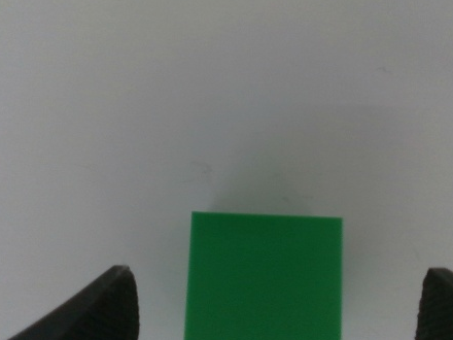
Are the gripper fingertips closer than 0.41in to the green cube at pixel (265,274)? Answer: no
